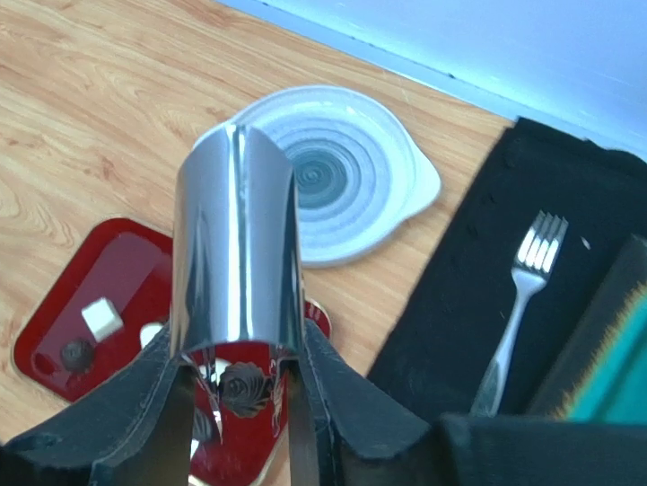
> How far does the camera sit from the point at (238,265) in inches?
Roughly 4.6 in from the viewpoint.
> distance from camera to the point at (165,291) in inches?
Depth: 19.5 in.
> camera to the point at (416,105) distance pls
In inches, please.
Roughly 23.3 in from the viewpoint.
> Roughly how far is the point at (124,136) from the point at (165,291) in the actual scene in inches?
The distance is about 7.2 in.
> Camera distance of the point at (124,136) in inches?
The point at (124,136) sits about 22.6 in away.
> Depth to the point at (231,221), please. In inches, please.
Roughly 4.8 in from the viewpoint.
> From this vantage point, how far off is the point at (633,340) in inches?
The camera is 18.5 in from the point at (633,340).
> If I drew a straight line from the point at (416,105) to the point at (231,221), how long would it be in inches?
I get 19.7 in.
